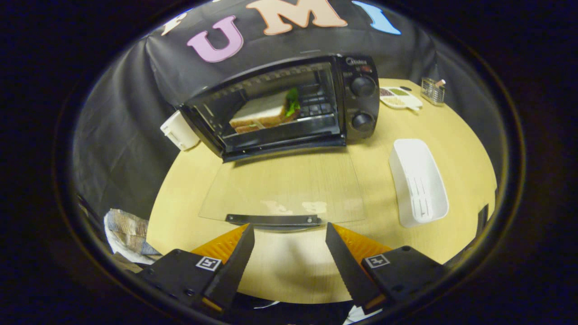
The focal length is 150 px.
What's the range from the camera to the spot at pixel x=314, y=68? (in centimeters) 16.0 cm
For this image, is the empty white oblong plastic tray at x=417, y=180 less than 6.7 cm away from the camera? Nope
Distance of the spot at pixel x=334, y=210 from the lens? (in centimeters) 21.8 cm
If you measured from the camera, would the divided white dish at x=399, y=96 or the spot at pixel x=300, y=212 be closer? The spot at pixel x=300, y=212
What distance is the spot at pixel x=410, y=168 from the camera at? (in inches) 6.5 in
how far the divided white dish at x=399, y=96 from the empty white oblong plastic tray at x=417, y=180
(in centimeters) 40.3 cm
